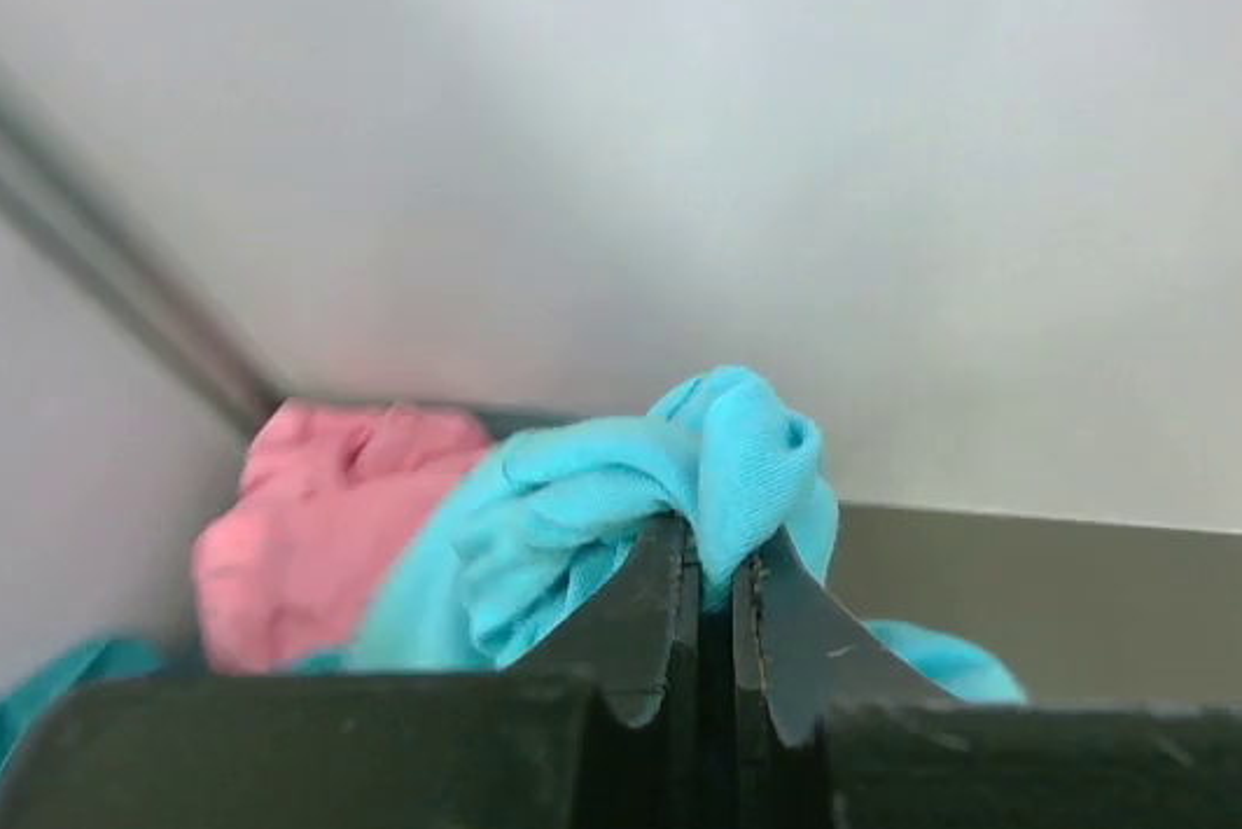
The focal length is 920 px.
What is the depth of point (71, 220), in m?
0.398
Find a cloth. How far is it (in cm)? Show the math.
Position in the image: (342, 484)
Opposite edges: (211, 661), (400, 406)
Apparent size = √((400 - 211)² + (661 - 406)²) = 317 px
Real size ≈ 15.8 cm
Depth = focal length · real size / apparent size = 920 · 15.8 / 317 = 45.9 cm
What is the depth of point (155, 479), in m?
0.486
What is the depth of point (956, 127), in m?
0.309
